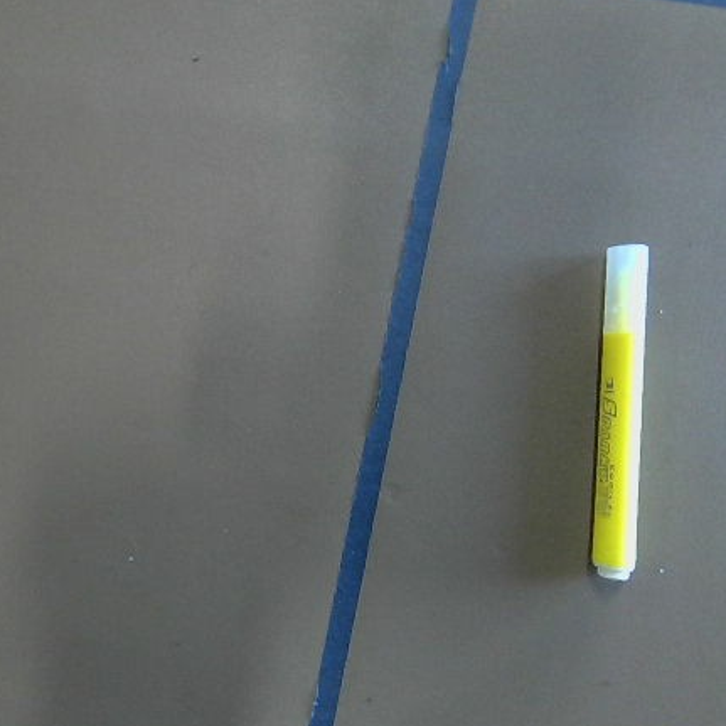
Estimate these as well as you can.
Tell me how long the yellow pen at column 625, row 261 is, end to end. (in millimetres) Roughly is fine. Write numbers in words.

one hundred thirty-four millimetres

